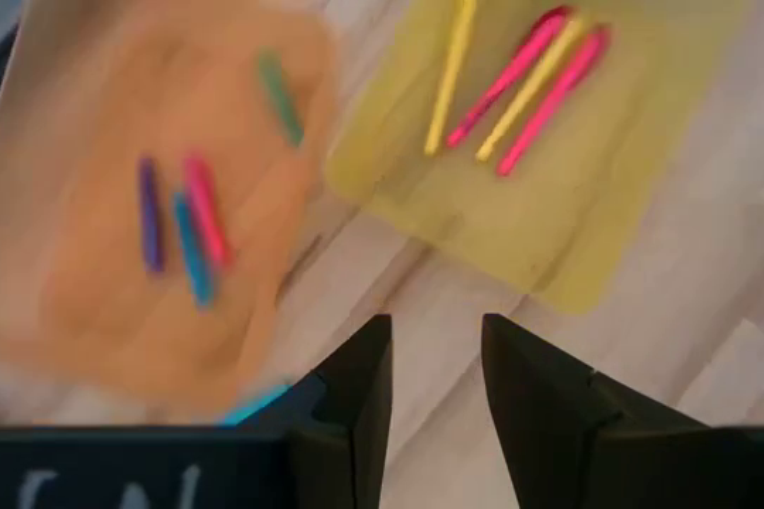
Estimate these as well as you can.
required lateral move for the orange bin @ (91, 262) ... left
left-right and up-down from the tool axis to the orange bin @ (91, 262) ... left: 238 millimetres; down: 61 millimetres
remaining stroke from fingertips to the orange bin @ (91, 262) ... 217 millimetres
